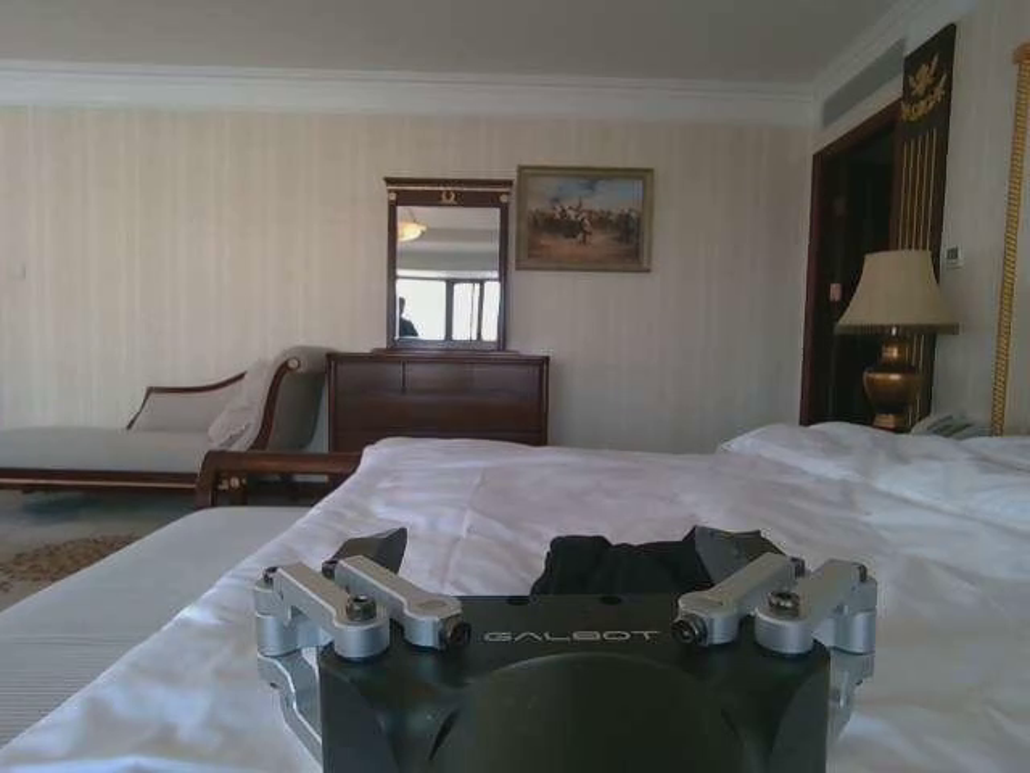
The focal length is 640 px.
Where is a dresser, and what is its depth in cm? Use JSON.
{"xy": [488, 395], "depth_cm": 325.2}
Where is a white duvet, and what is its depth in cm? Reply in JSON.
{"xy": [931, 511], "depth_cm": 100.1}
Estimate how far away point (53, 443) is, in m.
3.064
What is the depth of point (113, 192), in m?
3.614
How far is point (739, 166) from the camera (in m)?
3.670
